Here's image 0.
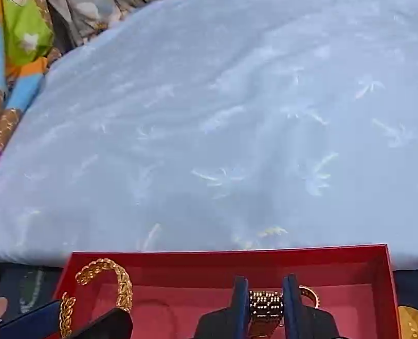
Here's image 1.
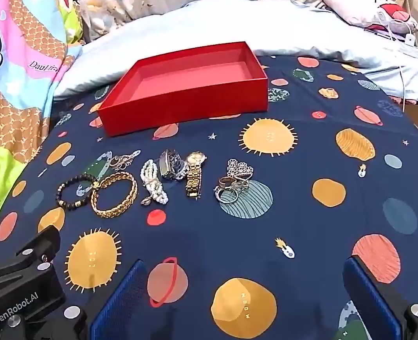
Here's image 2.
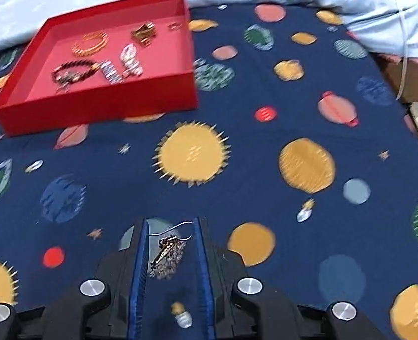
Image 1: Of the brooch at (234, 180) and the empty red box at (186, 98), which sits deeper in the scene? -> empty red box
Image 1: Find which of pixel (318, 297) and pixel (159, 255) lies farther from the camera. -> pixel (159, 255)
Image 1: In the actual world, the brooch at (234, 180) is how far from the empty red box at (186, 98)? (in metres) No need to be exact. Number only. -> 0.14
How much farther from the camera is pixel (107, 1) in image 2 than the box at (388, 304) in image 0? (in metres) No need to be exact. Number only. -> 0.32
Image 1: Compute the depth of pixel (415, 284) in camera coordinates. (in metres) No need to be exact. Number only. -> 0.12
